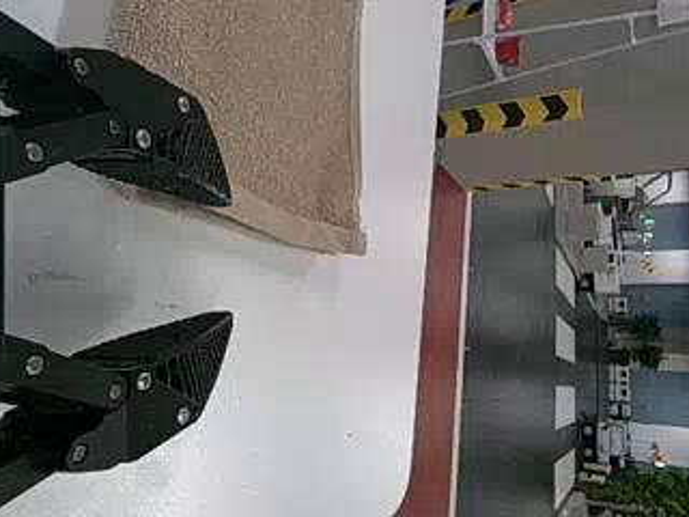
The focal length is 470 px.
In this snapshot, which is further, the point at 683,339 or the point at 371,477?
the point at 683,339

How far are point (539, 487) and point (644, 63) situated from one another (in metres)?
4.464

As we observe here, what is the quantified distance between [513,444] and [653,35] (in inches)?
131.76

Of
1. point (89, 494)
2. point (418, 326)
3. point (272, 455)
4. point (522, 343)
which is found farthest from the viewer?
point (522, 343)

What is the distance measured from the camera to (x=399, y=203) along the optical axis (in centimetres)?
40.7

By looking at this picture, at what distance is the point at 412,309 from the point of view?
42.2 cm

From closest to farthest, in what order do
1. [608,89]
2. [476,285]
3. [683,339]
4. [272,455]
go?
[272,455] → [608,89] → [476,285] → [683,339]

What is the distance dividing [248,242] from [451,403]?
2777 millimetres

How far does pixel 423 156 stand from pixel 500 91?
6.227 ft

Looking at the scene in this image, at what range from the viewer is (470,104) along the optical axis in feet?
7.195

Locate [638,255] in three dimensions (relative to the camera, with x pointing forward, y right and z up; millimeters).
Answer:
(12503, 8405, 90)

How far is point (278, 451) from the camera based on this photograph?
27.6cm

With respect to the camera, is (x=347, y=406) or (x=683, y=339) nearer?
(x=347, y=406)

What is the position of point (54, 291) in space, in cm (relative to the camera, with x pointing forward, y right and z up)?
(18.5, -10.7, -1.2)

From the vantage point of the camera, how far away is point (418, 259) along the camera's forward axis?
437 mm

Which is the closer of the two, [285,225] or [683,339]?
[285,225]

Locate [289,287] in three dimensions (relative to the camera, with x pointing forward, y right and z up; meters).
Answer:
(0.287, -0.032, -0.018)

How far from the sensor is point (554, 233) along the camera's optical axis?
6150mm

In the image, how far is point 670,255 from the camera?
12.057 metres

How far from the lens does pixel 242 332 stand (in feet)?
0.845

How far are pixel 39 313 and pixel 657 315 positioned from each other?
14.945 metres

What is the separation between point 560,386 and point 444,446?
4192 millimetres

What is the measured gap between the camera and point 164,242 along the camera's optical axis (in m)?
0.222
